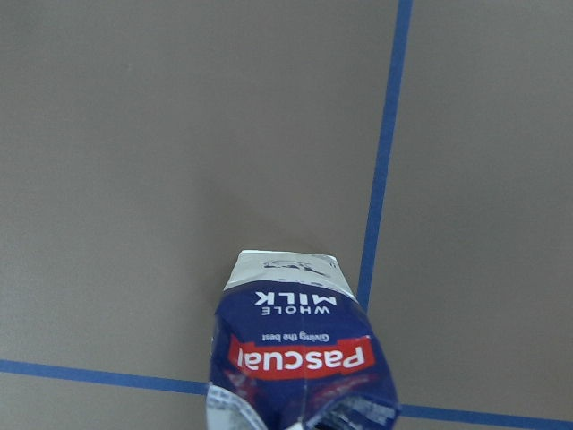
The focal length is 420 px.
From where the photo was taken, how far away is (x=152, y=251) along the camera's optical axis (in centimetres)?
31.8

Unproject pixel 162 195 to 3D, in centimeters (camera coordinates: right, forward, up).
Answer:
(-9.4, 31.4, 1.6)

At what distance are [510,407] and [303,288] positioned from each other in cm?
24.8

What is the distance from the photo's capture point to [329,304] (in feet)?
0.62

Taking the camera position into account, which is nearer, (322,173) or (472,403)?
(322,173)

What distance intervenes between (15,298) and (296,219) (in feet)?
0.74

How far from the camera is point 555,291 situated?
326 mm

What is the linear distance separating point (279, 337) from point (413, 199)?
0.19 metres

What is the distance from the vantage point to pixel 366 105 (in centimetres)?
30.9

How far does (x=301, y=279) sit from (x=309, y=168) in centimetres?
11.8

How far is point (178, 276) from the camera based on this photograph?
32.0cm

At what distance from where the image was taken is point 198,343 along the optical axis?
32.6 cm

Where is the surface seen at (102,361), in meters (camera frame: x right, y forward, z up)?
(-0.145, 0.326, -0.113)

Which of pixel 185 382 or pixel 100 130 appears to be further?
pixel 185 382

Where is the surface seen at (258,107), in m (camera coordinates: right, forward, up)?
(-0.021, 0.308, 0.082)

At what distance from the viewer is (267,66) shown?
305 mm

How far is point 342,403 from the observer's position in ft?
0.49

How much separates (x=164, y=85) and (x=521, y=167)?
0.899ft

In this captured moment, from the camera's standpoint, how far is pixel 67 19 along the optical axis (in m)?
0.30

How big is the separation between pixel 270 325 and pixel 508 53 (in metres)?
0.27
